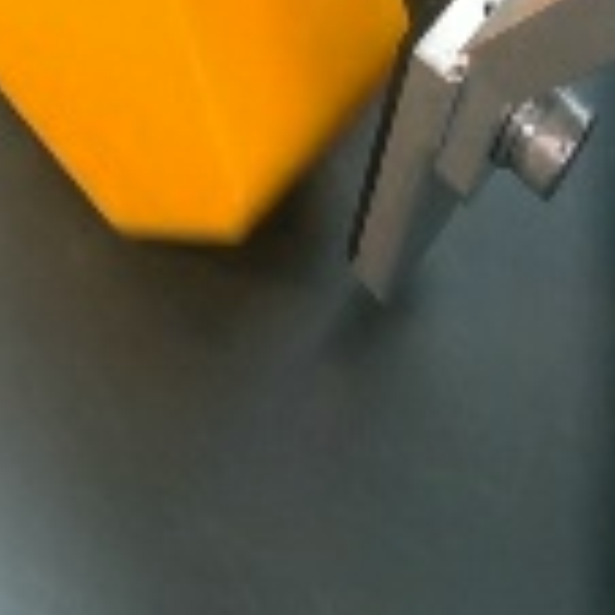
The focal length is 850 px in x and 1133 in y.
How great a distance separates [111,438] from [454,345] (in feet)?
0.18

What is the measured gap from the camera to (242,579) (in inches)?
4.72

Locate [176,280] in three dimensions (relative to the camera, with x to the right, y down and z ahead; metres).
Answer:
(-0.021, -0.003, 0.135)

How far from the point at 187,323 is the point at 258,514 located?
24mm

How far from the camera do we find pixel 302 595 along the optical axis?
0.397ft

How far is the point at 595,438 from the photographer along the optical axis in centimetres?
14.1

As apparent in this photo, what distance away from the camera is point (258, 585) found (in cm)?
12.0

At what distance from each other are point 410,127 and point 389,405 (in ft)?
0.11

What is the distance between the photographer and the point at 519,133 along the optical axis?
4.46 inches

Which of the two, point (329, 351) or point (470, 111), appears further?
point (329, 351)

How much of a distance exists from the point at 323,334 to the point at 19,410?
0.05m

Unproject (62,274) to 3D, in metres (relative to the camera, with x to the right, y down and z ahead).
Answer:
(-0.039, -0.004, 0.130)

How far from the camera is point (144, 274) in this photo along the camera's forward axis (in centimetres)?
13.4

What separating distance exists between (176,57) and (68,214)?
36 millimetres

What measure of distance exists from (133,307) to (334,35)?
4.4 centimetres

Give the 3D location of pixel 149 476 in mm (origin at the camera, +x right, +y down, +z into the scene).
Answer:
(-23, 18, 122)

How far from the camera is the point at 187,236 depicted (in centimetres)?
13.7

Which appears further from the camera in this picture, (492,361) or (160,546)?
(492,361)

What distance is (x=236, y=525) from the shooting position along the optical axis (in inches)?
4.82

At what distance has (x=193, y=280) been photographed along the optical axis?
135 mm
